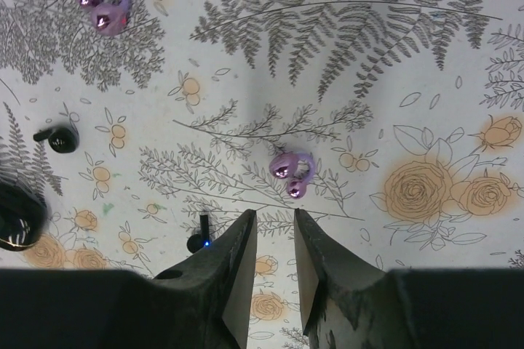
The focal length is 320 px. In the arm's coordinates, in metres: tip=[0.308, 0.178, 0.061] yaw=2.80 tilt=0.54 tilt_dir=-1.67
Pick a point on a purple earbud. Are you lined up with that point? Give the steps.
Purple earbud: pixel (285, 163)
Spot straight below the gripper: (288, 177)
Gap right in the picture ≈ -0.002 m
Gap up in the picture ≈ 0.009 m
Picture right, in the arm's axes = (cos(yaw), sin(yaw)) = (cos(2.80), sin(2.80)) = (-0.942, 0.335)
Picture up, in the arm's axes = (-sin(yaw), cos(yaw)) = (-0.335, -0.942)
Move = gap right * picture right + gap up * picture up = -0.002 * (-0.942, 0.335) + 0.009 * (-0.335, -0.942) = (-0.001, -0.009) m
Target = tip + move = (0.308, 0.178) + (-0.001, -0.009) = (0.307, 0.169) m
Distance to move = sqrt((-0.001)^2 + (-0.009)^2) = 0.009 m
Lined up (within 0.02 m)? 0.009 < 0.02, so yes
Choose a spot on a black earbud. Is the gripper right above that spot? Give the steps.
Black earbud: pixel (62, 137)
Spot straight below the gripper: (288, 177)
Gap right in the picture ≈ -0.148 m
Gap up in the picture ≈ 0.024 m
Picture right, in the arm's axes = (cos(yaw), sin(yaw)) = (cos(2.80), sin(2.80)) = (-0.942, 0.335)
Picture up, in the arm's axes = (-sin(yaw), cos(yaw)) = (-0.335, -0.942)
Move = gap right * picture right + gap up * picture up = -0.148 * (-0.942, 0.335) + 0.024 * (-0.335, -0.942) = (0.131, -0.072) m
Target = tip + move = (0.308, 0.178) + (0.131, -0.072) = (0.439, 0.106) m
Distance to move = sqrt(0.131^2 + (-0.072)^2) = 0.149 m
Lined up (within 0.02 m)? 0.149 >= 0.02, so no
